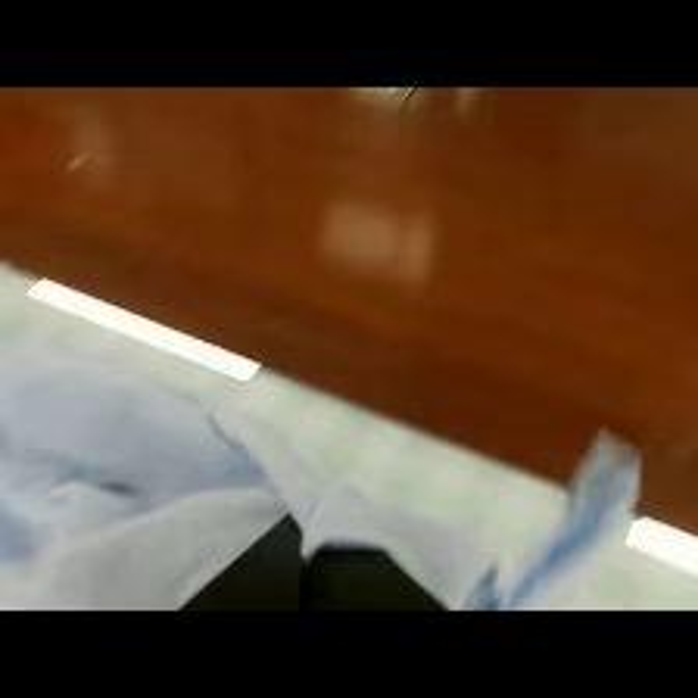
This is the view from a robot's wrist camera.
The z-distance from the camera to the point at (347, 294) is 0.876 m.
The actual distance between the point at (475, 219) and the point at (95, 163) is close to 0.531 m.
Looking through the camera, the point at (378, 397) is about 0.804 m away.
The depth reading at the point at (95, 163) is 1.007 m.
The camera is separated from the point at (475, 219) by 0.896 m.
